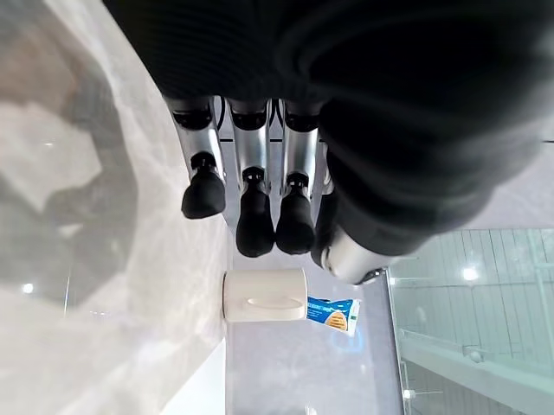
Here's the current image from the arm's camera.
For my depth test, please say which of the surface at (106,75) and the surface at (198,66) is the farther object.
The surface at (106,75)
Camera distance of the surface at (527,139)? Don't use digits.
Forty-seven millimetres
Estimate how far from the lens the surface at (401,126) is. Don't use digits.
Fifty-one millimetres
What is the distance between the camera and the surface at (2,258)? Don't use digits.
Sixty-two millimetres
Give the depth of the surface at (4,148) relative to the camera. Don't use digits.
Sixty-five millimetres
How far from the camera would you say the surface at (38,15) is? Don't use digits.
Seventy-five millimetres
